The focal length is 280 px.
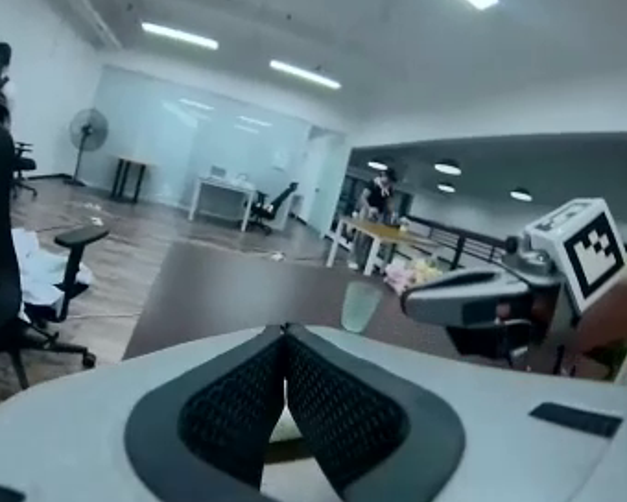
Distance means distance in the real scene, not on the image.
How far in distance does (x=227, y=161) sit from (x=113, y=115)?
7.961 feet

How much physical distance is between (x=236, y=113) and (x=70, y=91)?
10.221ft

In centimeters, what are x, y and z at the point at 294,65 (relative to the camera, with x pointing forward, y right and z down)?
(389.3, -25.1, -301.0)

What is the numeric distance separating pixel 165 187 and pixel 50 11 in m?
3.47

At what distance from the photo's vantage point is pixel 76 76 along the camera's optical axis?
10.188 feet

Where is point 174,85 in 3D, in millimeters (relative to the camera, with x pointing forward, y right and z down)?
(4190, -2597, -3041)

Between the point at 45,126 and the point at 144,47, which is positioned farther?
the point at 144,47

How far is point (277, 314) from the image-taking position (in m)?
0.64

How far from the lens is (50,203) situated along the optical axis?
8.539ft

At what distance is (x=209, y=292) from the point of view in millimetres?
621

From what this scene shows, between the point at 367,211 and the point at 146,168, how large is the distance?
4.00 metres

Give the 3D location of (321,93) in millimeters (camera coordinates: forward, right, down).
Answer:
(5143, 243, -3216)

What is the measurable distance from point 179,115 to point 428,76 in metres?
4.40

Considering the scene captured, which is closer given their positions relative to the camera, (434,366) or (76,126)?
(434,366)

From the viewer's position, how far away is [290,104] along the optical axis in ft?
16.51

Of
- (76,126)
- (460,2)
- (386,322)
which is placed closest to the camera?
(386,322)

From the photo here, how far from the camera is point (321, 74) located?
3.99 m

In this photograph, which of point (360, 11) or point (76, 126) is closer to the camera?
point (360, 11)

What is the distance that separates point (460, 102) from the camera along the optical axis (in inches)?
122.72

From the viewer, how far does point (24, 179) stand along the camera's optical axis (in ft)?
9.10

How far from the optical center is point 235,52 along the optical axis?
438.0 centimetres

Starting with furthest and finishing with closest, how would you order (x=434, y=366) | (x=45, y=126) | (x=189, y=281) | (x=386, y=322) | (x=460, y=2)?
(x=45, y=126), (x=460, y=2), (x=386, y=322), (x=189, y=281), (x=434, y=366)

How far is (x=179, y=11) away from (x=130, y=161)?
9.472 feet
